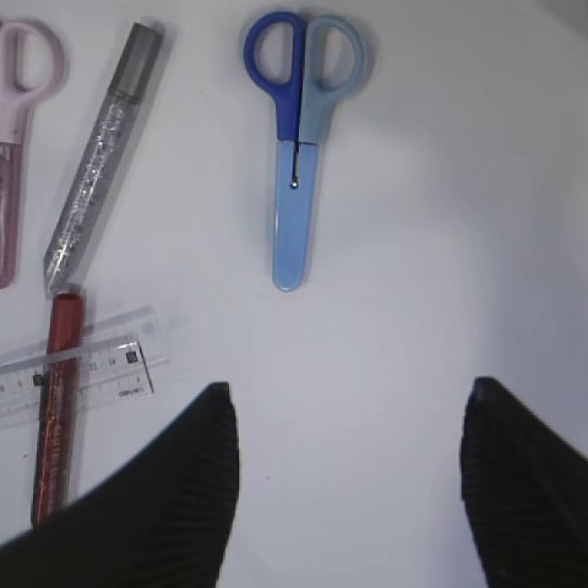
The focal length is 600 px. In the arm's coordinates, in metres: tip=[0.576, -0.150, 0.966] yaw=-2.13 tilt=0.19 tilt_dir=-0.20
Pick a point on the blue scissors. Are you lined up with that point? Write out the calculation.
Blue scissors: at (304, 101)
Where the gripper would land: (363, 239)
Error right in the image ≈ -0.027 m
Error up in the image ≈ 0.062 m
Image right, in the arm's axes = (cos(yaw), sin(yaw)) = (cos(-2.13), sin(-2.13)) = (-0.531, -0.848)
Image up, in the arm's axes = (-sin(yaw), cos(yaw)) = (0.848, -0.531)
Move = error right × image right + error up × image up = -0.027 × (-0.531, -0.848) + 0.062 × (0.848, -0.531) = (0.067, -0.010) m
Target = tip + move = (0.576, -0.150) + (0.067, -0.010) = (0.643, -0.160) m
Length of the move = √(0.067² + (-0.010)²) = 0.068 m
Lined up (within 0.02 m)? 0.068 ≥ 0.02, so no
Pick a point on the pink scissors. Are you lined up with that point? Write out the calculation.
Pink scissors: at (1, 101)
Where the gripper would land: (363, 239)
Error right in the image ≈ -0.166 m
Error up in the image ≈ 0.062 m
Image right, in the arm's axes = (cos(yaw), sin(yaw)) = (cos(-2.13), sin(-2.13)) = (-0.531, -0.848)
Image up, in the arm's axes = (-sin(yaw), cos(yaw)) = (0.848, -0.531)
Move = error right × image right + error up × image up = -0.166 × (-0.531, -0.848) + 0.062 × (0.848, -0.531) = (0.141, 0.108) m
Target = tip + move = (0.576, -0.150) + (0.141, 0.108) = (0.717, -0.042) m
Length of the move = √(0.141² + 0.108²) = 0.178 m
Lined up (within 0.02 m)? 0.178 ≥ 0.02, so no
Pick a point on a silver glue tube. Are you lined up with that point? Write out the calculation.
Silver glue tube: at (116, 116)
Where the gripper would land: (363, 239)
Error right in the image ≈ -0.110 m
Error up in the image ≈ 0.055 m
Image right, in the arm's axes = (cos(yaw), sin(yaw)) = (cos(-2.13), sin(-2.13)) = (-0.531, -0.848)
Image up, in the arm's axes = (-sin(yaw), cos(yaw)) = (0.848, -0.531)
Move = error right × image right + error up × image up = -0.110 × (-0.531, -0.848) + 0.055 × (0.848, -0.531) = (0.105, 0.064) m
Target = tip + move = (0.576, -0.150) + (0.105, 0.064) = (0.681, -0.086) m
Length of the move = √(0.105² + 0.064²) = 0.123 m
Lined up (within 0.02 m)? 0.123 ≥ 0.02, so no
